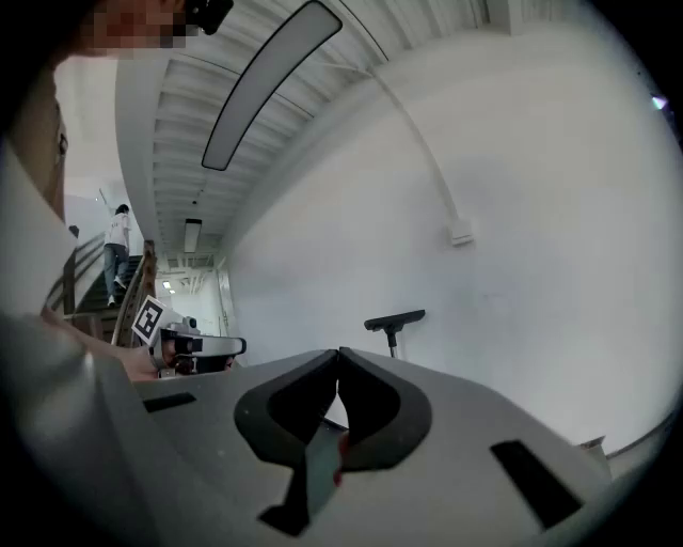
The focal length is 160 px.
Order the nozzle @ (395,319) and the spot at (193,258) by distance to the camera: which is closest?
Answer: The nozzle @ (395,319).
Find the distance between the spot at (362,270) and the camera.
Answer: About 86.1 centimeters.
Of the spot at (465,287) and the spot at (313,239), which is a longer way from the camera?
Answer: The spot at (313,239).
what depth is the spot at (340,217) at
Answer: About 93.3 centimeters.
